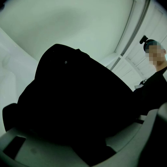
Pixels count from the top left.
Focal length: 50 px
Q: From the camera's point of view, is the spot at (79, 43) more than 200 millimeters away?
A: Yep
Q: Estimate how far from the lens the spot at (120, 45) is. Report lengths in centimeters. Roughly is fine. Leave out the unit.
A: 101
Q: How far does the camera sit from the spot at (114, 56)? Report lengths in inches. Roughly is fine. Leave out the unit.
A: 50
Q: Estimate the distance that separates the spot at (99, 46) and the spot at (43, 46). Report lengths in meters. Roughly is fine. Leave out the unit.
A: 0.82
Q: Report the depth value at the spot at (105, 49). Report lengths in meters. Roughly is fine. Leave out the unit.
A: 0.92
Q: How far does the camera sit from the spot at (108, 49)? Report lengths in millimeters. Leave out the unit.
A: 991
